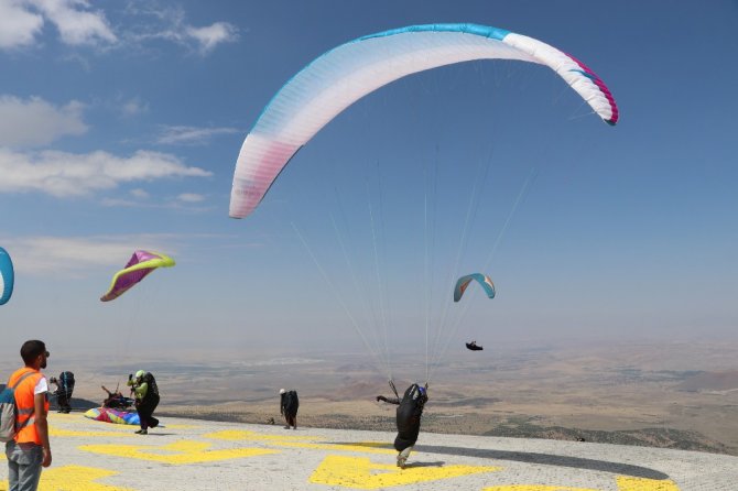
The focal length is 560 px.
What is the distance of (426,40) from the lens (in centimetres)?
1159

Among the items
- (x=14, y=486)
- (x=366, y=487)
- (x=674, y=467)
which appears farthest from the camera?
(x=674, y=467)

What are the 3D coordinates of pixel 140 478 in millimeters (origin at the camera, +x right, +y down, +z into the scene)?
(-3623, 3693, 8828)

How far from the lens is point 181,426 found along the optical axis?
58.4 feet

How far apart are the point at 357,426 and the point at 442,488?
70469 mm

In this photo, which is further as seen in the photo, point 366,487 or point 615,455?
point 615,455

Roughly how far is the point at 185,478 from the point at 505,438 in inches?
376

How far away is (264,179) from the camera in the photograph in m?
13.5

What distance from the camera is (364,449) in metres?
13.1

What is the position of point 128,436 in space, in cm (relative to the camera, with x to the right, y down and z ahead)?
(-617, 490, 1427)

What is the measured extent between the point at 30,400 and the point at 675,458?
41.7 ft

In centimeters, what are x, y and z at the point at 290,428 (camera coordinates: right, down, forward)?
(-262, 611, 1855)

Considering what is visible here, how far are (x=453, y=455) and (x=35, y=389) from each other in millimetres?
9139

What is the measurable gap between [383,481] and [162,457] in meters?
4.65

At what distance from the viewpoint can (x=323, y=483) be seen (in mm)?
8992

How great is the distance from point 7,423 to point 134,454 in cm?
663

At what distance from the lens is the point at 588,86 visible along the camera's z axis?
960 cm

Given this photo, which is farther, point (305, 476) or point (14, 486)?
point (305, 476)

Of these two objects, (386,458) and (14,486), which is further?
(386,458)

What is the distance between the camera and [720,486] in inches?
379

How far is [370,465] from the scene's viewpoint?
10898 millimetres

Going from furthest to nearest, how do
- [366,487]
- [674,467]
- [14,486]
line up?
[674,467], [366,487], [14,486]

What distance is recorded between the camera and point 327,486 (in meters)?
8.85
